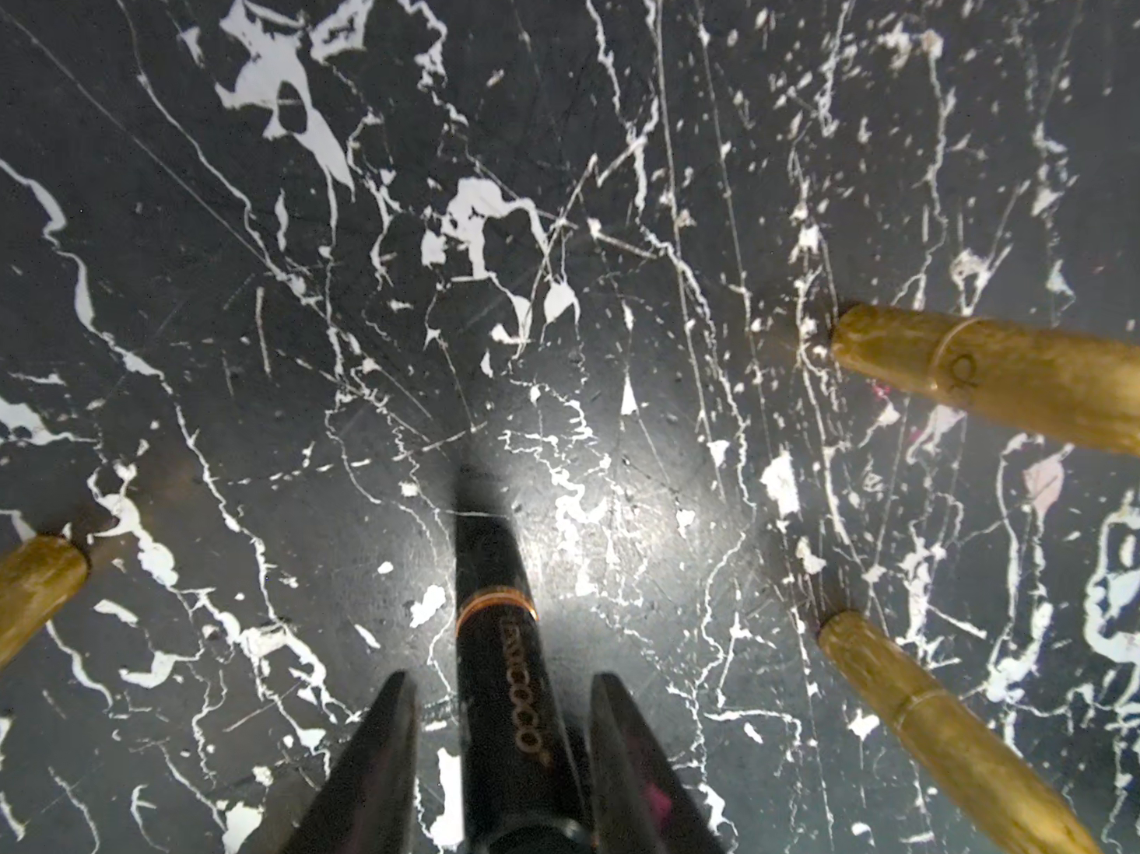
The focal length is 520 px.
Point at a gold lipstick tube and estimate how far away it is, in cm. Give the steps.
Location: (1106, 394)
Opposite edges: (1025, 428), (1048, 329)
Size in pixels = √((1048 − 1025)² + (428 − 329)²) = 102 px
Real size ≈ 1.8 cm
Distance from the camera = focal length × real size ÷ size in pixels = 520 × 1.8 ÷ 102 = 9.2 cm
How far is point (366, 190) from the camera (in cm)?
12.3
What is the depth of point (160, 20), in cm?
10.9
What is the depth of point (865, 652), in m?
0.160
